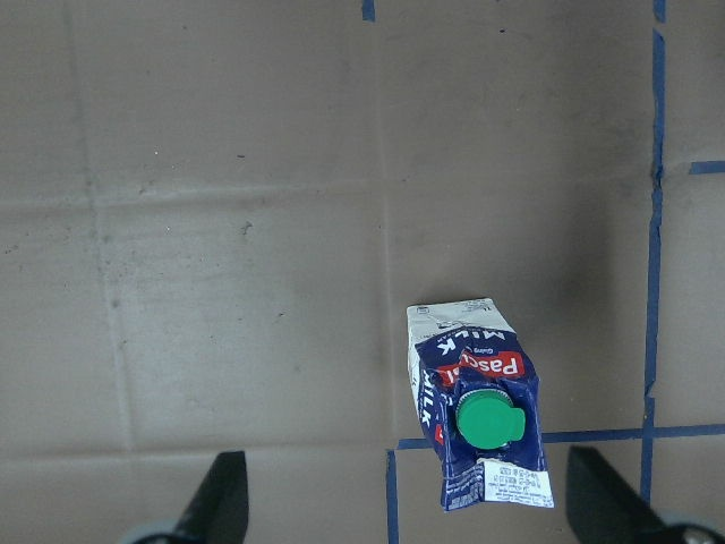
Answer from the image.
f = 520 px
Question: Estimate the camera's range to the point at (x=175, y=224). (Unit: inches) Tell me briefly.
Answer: Around 18.3 in.

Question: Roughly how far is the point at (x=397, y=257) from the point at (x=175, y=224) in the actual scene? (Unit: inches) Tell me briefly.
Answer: They're about 7.8 in apart.

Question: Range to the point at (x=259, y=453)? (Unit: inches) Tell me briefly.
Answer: Somewhere near 19.6 in.

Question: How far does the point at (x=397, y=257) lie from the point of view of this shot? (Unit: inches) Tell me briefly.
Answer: Approximately 18.4 in.

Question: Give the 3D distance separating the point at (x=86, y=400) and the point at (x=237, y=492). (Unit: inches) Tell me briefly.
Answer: Somewhere around 16.9 in.

